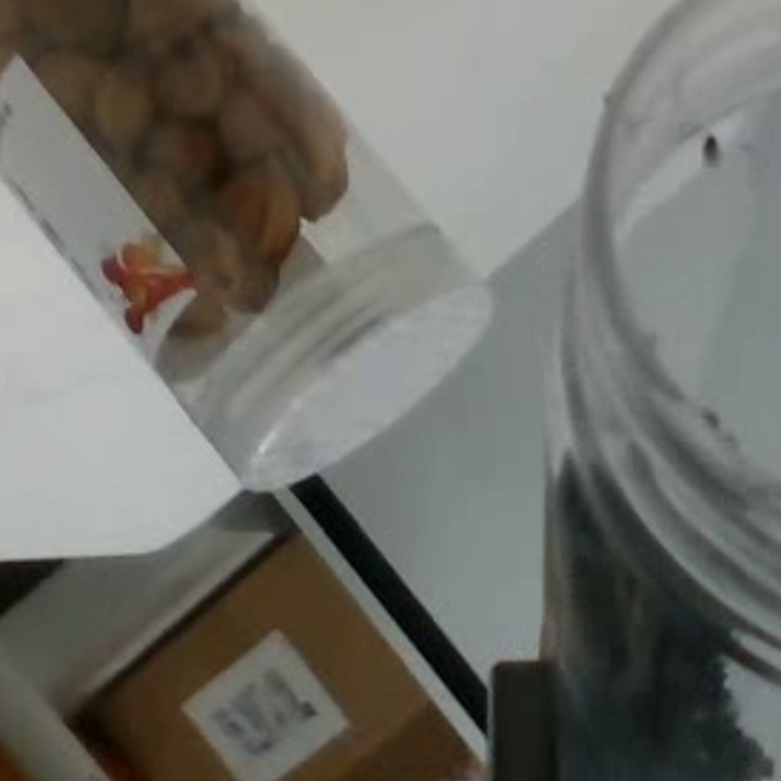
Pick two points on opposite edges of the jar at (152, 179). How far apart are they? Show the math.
Real size ~ 6.2 cm
Edges: (62, 253), (298, 60)
Size in pixels = sqrt((298 - 62)**2 + (253 - 60)**2) = 305 px
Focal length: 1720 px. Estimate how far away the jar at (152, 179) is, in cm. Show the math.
Depth = focal length * real size / size in pixels = 1720 * 6.2 / 305 = 35.0 cm
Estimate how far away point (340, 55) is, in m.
0.508
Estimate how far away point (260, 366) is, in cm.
32.9
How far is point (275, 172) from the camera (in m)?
0.335
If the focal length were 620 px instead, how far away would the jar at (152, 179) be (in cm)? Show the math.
Depth = focal length * real size / size in pixels = 620 * 6.2 / 305 = 12.6 cm
